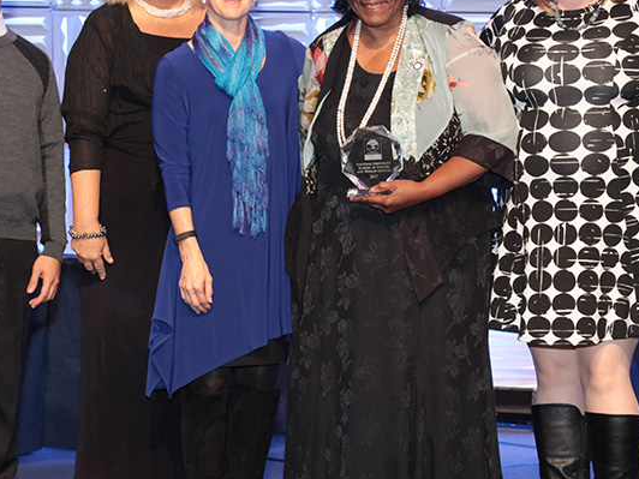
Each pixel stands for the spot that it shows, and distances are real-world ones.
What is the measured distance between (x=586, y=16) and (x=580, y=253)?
58cm

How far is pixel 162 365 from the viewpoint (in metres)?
3.31

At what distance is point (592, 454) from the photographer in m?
3.25

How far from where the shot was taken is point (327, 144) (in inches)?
126

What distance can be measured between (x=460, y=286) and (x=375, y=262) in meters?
0.22

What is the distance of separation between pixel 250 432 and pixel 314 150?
0.74 m

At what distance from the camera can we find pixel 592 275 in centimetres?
314

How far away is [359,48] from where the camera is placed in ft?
10.7

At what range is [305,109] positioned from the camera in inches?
131

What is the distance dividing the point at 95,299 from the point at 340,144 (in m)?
0.90

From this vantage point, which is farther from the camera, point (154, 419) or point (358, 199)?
point (154, 419)

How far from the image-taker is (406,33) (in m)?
3.22

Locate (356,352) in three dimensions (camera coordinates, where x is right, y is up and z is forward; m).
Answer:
(0.09, -0.27, 3.16)

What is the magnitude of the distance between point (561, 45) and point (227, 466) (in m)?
1.35

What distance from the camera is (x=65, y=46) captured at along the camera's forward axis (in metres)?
7.18

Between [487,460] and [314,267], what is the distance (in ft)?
2.07

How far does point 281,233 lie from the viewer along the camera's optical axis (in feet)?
10.9

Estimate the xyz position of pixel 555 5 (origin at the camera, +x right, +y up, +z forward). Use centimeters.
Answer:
(58, 58, 322)

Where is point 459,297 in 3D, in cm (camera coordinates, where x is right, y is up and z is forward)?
(34, -14, 316)
